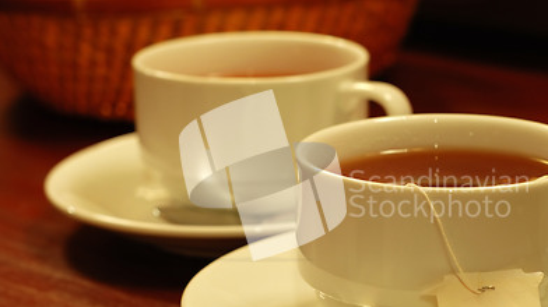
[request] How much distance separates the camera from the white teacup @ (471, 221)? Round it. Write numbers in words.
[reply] thirty-nine centimetres
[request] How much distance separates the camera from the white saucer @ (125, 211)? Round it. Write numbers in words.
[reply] fifty-four centimetres
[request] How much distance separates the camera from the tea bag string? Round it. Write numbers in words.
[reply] thirty-nine centimetres
